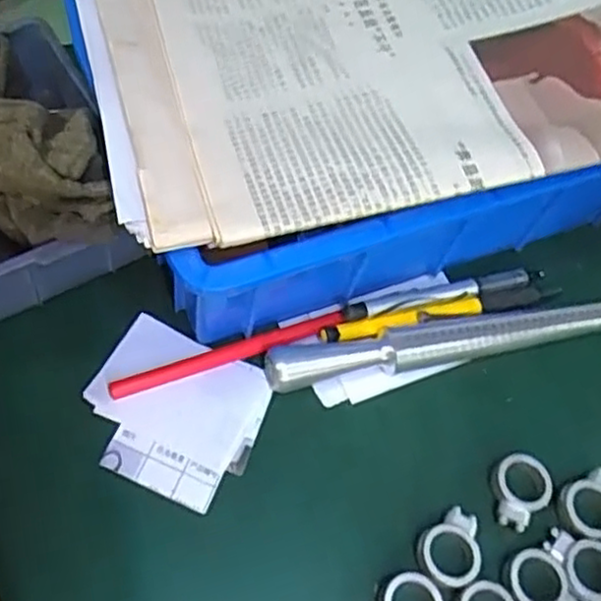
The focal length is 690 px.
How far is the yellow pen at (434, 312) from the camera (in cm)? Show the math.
Edge pixels: (319, 335), (544, 290)
Actual span across the line of sight ≈ 12.0 cm
Apparent span = sqrt((544 - 319)^2 + (335 - 290)^2) = 229 px
Distance = focal length * actual span / apparent span = 690 * 12.0 / 229 = 36.2 cm
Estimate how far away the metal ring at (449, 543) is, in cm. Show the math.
Edge pixels: (455, 506), (455, 590)
Actual span across the line of sight ≈ 3.7 cm
Apparent span = 590 - 506 = 84 px
Distance = focal length * actual span / apparent span = 690 * 3.7 / 84 = 30.4 cm
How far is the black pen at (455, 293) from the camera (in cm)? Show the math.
Edge pixels: (342, 312), (540, 273)
Actual span across the line of sight ≈ 10.7 cm
Apparent span = sqrt((540 - 342)^2 + (312 - 273)^2) = 202 px
Distance = focal length * actual span / apparent span = 690 * 10.7 / 202 = 36.5 cm
